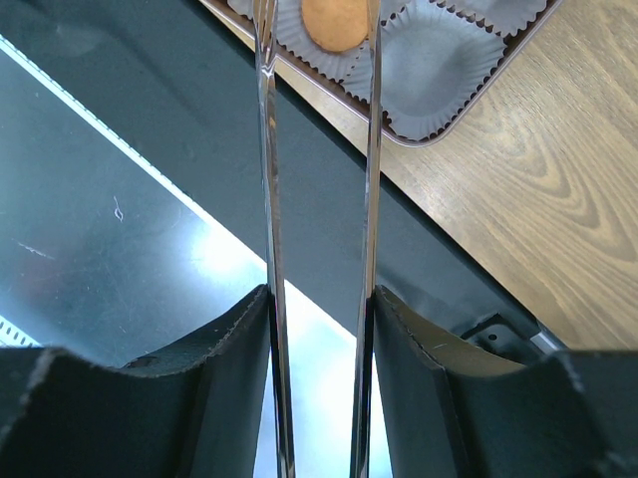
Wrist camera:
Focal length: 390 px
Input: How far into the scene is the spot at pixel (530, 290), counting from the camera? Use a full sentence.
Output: From where the picture was taken, the spot at pixel (530, 290) is about 28.4 cm away.
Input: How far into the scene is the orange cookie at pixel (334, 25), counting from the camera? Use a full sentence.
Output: From where the picture was taken, the orange cookie at pixel (334, 25) is about 21.8 cm away.
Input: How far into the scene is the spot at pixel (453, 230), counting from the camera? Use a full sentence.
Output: From where the picture was taken, the spot at pixel (453, 230) is about 27.7 cm away.
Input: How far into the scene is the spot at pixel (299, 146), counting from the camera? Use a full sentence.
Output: From where the picture was taken, the spot at pixel (299, 146) is about 27.6 cm away.
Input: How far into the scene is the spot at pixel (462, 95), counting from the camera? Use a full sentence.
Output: From where the picture was taken, the spot at pixel (462, 95) is about 20.7 cm away.
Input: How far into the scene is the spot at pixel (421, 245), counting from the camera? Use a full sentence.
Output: From where the picture was taken, the spot at pixel (421, 245) is about 28.9 cm away.
